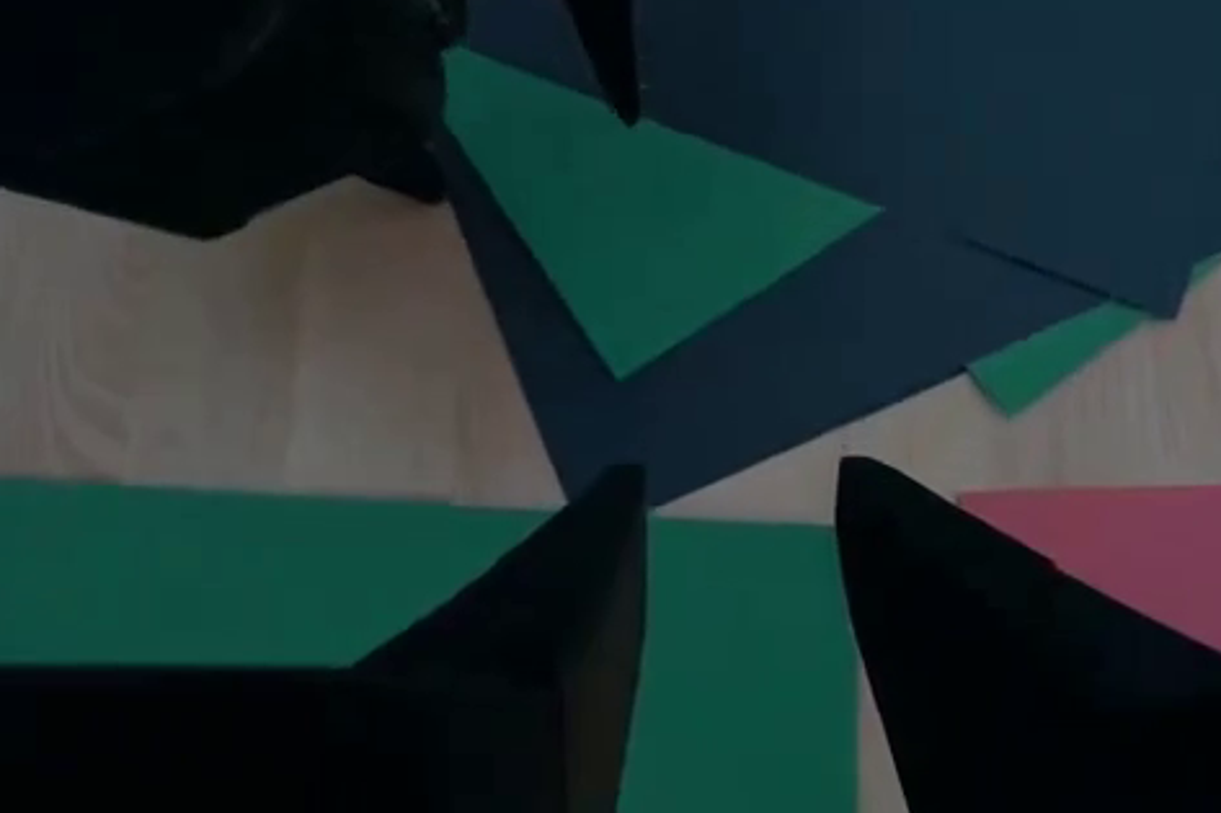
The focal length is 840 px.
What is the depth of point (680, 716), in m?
0.189
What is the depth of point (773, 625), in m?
0.193
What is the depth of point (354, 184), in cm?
22.7
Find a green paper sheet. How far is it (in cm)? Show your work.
Pixel: (664, 223)
Endpoints: (586, 334), (665, 126)
Size in the image = √((665 − 586)² + (334 − 126)²) = 222 px
Real size ≈ 6.1 cm
Depth = focal length × real size ÷ size in the image = 840 × 6.1 ÷ 222 = 23.1 cm
